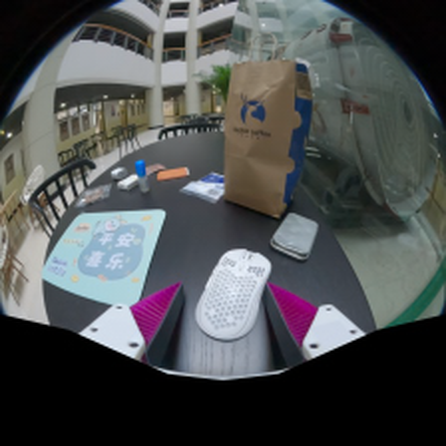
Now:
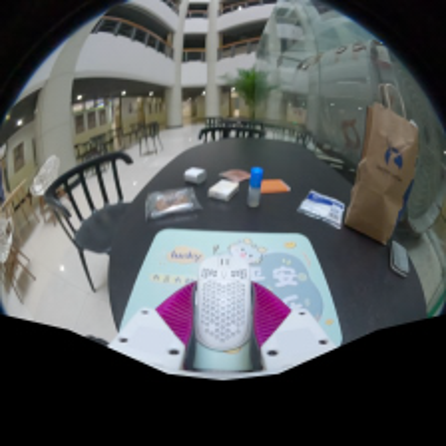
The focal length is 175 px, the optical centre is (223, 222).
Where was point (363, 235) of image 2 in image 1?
[245, 208]
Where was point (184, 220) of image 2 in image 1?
[96, 206]
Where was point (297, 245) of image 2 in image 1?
[151, 218]
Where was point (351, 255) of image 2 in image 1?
[206, 227]
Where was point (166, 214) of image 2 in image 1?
[86, 204]
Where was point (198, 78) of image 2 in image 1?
[178, 77]
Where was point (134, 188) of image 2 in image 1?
hidden
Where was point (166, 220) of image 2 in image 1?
[86, 208]
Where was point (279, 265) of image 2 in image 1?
[126, 232]
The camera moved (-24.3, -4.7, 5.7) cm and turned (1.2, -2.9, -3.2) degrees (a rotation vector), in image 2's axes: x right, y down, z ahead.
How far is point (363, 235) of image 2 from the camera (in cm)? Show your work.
Match in image 1: (245, 208)
Lens distortion: too large to triangulate
Depth ≈ 28.7 cm
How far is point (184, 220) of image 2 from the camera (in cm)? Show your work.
Match in image 1: (96, 206)
Lens distortion: too large to triangulate
Depth ≈ 32.4 cm
